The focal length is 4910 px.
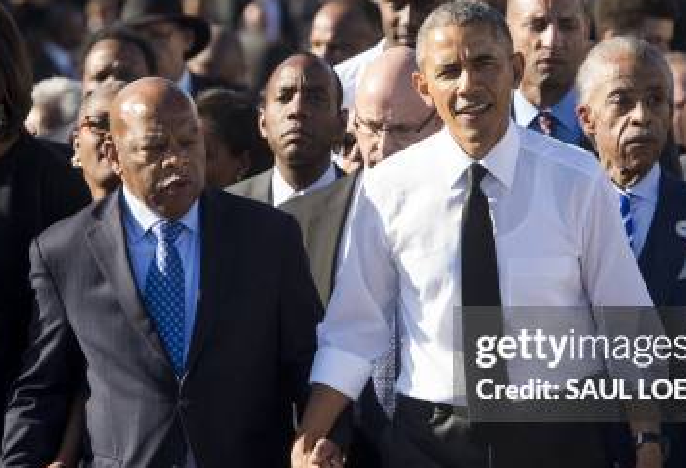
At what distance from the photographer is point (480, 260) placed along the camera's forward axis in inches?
505

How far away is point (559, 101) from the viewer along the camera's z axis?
1797cm

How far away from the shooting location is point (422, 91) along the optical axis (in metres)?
13.3

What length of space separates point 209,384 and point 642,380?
1.15 metres

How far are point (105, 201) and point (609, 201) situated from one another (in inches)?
57.1

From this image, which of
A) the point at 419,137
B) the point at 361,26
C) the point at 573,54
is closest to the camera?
the point at 419,137

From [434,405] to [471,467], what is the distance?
20 cm

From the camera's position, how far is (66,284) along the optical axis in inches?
524

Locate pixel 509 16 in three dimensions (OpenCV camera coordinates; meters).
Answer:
(0.63, -0.82, 18.47)

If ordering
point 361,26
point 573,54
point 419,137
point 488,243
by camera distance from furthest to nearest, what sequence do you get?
1. point 361,26
2. point 573,54
3. point 419,137
4. point 488,243

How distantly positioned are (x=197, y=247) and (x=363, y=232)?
1.79 ft

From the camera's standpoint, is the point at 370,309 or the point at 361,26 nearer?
the point at 370,309

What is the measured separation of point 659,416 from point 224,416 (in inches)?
46.4

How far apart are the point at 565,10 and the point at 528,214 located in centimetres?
523

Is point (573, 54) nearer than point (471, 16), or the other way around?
point (471, 16)

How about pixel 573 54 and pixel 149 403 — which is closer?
pixel 149 403

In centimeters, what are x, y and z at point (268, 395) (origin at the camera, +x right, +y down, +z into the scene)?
(-20, 44, 1332)

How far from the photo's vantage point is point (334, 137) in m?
16.5

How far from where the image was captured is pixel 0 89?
45.8 ft

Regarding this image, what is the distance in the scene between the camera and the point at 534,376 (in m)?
13.0

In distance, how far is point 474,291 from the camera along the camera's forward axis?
41.9 ft

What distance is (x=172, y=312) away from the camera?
43.4 ft

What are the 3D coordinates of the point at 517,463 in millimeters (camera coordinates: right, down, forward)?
(458, 602, 12891)
